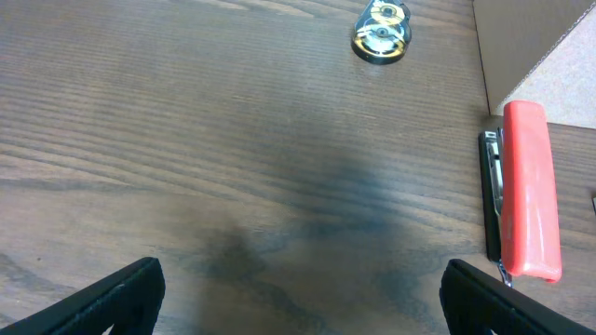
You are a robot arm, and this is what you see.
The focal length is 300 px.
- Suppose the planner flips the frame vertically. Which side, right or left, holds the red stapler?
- right
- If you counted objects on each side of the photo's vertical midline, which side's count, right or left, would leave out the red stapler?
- left
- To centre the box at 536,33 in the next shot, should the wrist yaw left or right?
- right
